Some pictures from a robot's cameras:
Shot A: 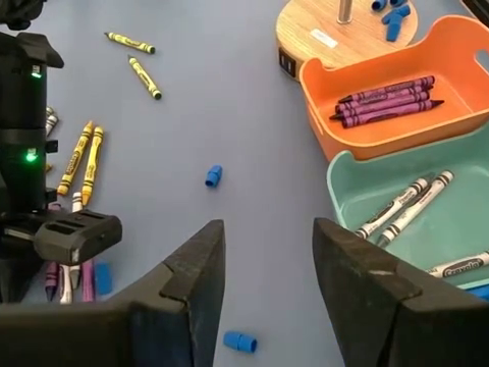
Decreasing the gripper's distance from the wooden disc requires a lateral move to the right.
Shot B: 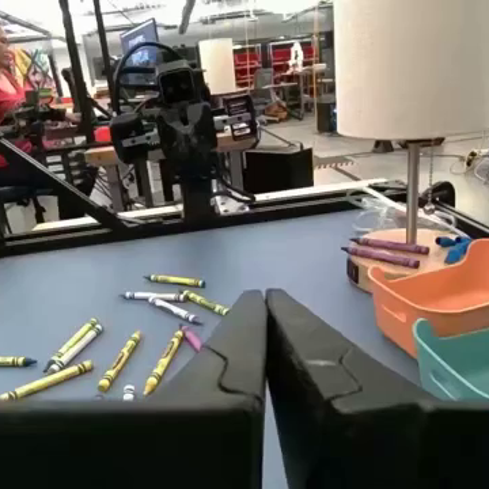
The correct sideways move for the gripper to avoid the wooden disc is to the left.
